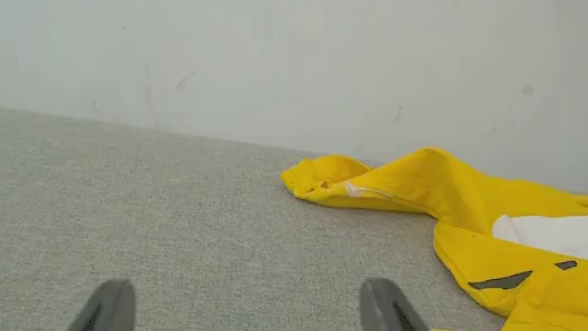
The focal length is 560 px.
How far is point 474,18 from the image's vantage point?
1.845 feet

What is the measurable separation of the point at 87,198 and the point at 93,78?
0.961 feet

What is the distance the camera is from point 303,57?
57.5cm

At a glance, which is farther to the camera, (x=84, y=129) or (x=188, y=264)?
(x=84, y=129)

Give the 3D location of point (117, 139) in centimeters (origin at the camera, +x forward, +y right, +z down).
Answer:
(40.4, -12.8, -1.8)

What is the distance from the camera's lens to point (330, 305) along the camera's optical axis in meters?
0.261

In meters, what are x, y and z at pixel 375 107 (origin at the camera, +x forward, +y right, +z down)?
(0.600, 0.084, -0.059)

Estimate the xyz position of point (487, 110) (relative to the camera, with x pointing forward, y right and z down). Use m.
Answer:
(0.605, 0.202, -0.057)

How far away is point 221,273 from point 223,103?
0.347m

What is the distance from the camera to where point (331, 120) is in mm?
606

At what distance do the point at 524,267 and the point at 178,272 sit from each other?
170 millimetres

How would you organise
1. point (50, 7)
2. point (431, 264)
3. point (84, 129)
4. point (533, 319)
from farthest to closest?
point (50, 7) > point (84, 129) > point (431, 264) > point (533, 319)

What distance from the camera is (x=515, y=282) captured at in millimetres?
273

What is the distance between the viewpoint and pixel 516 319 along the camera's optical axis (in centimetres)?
25.3

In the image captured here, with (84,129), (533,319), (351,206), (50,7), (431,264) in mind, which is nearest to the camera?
(533,319)

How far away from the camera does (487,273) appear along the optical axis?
28.5 centimetres

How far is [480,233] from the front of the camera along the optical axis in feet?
1.047

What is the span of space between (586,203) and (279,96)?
0.307 m

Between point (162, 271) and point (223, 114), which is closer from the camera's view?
point (162, 271)

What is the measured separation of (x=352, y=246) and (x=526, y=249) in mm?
89

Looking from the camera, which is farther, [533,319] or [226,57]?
[226,57]

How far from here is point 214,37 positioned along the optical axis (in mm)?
565

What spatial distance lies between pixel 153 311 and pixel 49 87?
0.419m
